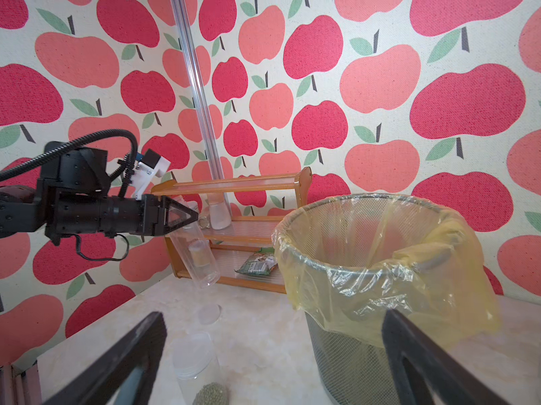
How far am I from the tall slim jar at (197, 259), measured at the fingertips? Answer in centimetres. Tell me briefly.
Looks like 38.2 cm.

